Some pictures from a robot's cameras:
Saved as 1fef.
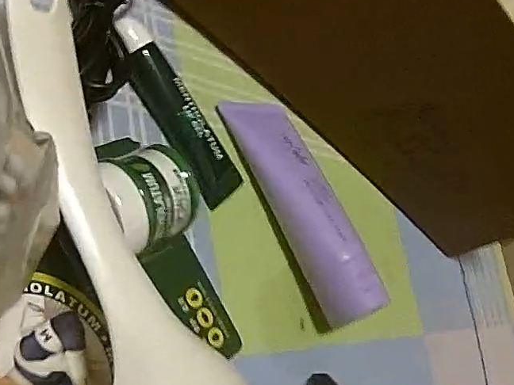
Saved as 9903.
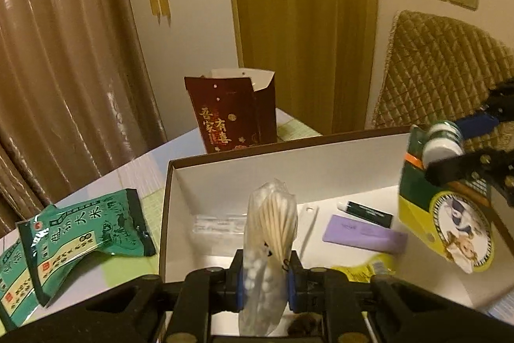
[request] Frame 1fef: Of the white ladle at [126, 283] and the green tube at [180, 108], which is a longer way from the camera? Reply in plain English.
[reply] Checking the white ladle at [126, 283] against the green tube at [180, 108], the farther from the camera turns out to be the green tube.
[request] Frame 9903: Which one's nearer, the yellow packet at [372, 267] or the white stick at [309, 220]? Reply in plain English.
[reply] Between the yellow packet at [372, 267] and the white stick at [309, 220], the one that comes first in depth is the yellow packet.
